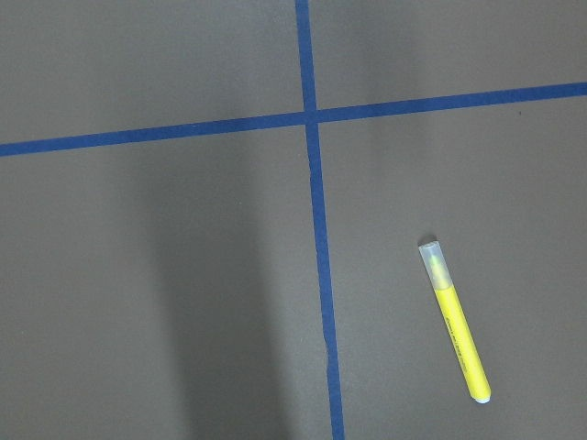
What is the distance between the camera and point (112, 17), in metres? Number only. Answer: 0.337
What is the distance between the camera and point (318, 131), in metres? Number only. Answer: 0.335
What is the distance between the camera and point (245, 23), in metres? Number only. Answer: 0.331
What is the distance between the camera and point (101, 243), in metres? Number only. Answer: 0.355
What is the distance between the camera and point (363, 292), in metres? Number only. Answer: 0.345
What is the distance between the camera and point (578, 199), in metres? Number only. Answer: 0.328
